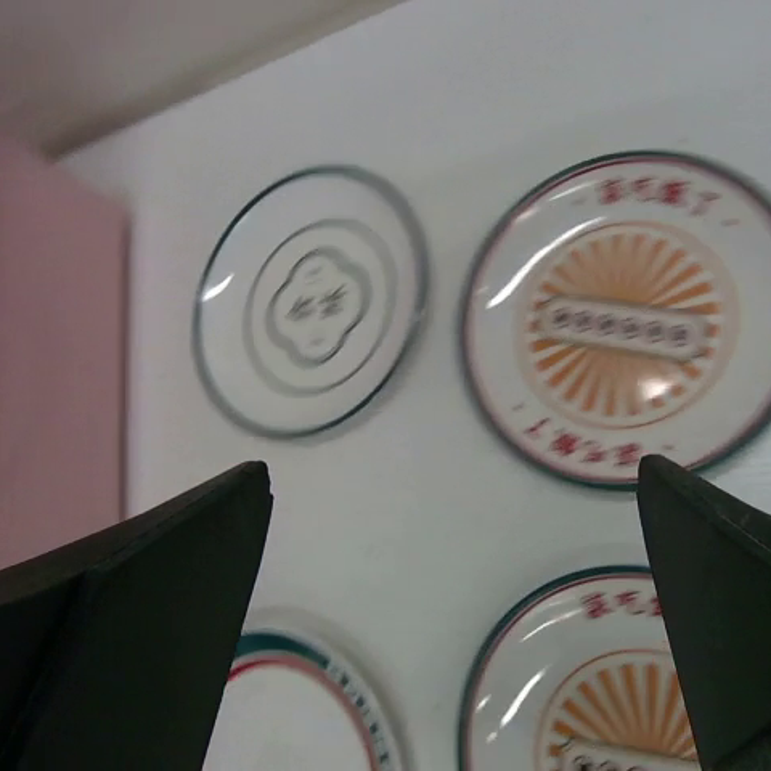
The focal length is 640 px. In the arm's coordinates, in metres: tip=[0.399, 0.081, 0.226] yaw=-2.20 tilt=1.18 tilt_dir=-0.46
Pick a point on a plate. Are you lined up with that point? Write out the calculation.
Plate: at (635, 322)
Going straight down, the gripper lands at: (616, 523)
Gap right in the picture ~ 0.019 m
Gap up in the picture ~ 0.102 m
Picture right, in the arm's axes = (cos(yaw), sin(yaw)) = (cos(-2.20), sin(-2.20)) = (-0.589, -0.808)
Picture up, in the arm's axes = (-sin(yaw), cos(yaw)) = (0.808, -0.589)
Move = gap right * picture right + gap up * picture up = 0.019 * (-0.589, -0.808) + 0.102 * (0.808, -0.589) = (0.071, -0.075) m
Goal = tip + move = (0.399, 0.081) + (0.071, -0.075) = (0.470, 0.006) m
Length of the move = sqrt(0.071**2 + (-0.075)**2) = 0.103 m
Lined up (within 0.02 m)? 0.103 >= 0.02, so no
